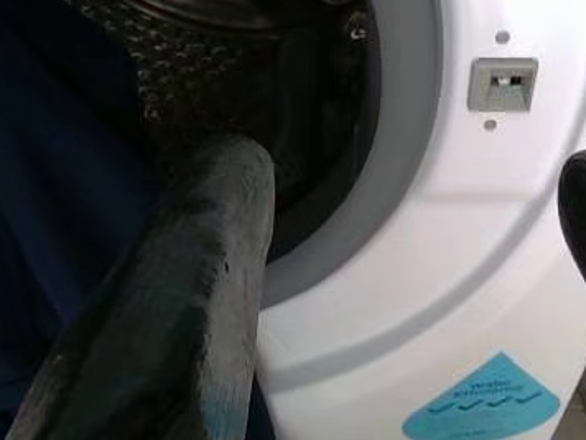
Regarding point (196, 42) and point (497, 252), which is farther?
point (196, 42)

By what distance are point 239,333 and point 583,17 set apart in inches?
7.37

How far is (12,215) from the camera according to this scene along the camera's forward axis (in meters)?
0.27

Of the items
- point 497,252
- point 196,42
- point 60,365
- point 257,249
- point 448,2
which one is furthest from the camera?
point 196,42

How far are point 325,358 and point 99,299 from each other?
1.023 ft

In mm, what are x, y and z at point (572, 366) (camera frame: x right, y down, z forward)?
(150, 78, 352)

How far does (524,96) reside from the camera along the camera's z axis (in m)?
0.23

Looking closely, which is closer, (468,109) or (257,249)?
(257,249)

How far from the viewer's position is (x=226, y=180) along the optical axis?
0.08m

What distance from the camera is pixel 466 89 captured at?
0.775 feet

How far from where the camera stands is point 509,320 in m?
0.33

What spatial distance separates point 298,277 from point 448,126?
118 mm

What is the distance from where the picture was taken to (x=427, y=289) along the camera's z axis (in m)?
0.32

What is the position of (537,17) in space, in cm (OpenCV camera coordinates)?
(8.1, -6.7, 21.1)

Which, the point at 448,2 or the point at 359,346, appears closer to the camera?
the point at 448,2

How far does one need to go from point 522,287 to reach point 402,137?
0.10 meters

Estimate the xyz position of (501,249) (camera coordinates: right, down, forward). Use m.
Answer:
(0.093, 0.013, 0.290)

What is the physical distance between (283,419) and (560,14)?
287mm

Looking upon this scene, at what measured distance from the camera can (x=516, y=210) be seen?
272 millimetres

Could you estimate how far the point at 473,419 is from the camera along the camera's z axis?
39.9 centimetres

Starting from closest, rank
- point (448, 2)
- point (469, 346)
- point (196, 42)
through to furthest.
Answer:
point (448, 2) → point (469, 346) → point (196, 42)

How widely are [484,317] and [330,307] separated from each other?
7.7 centimetres

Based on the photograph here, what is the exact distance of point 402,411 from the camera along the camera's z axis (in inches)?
15.60
